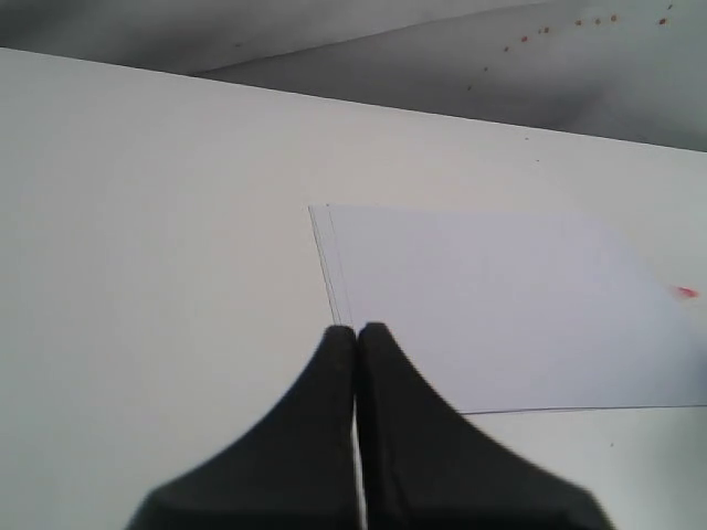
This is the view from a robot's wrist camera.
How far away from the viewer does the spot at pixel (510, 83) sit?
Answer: Around 32.2 inches.
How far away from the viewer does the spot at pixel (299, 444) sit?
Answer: Around 2.8 inches.
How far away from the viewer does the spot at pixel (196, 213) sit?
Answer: Around 17.5 inches.
